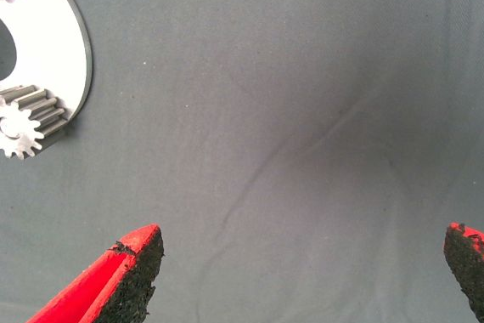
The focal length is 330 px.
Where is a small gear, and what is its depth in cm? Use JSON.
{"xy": [30, 117], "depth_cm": 21.0}
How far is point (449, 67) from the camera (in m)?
0.223
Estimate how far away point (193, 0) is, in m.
0.210
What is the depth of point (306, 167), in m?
0.258
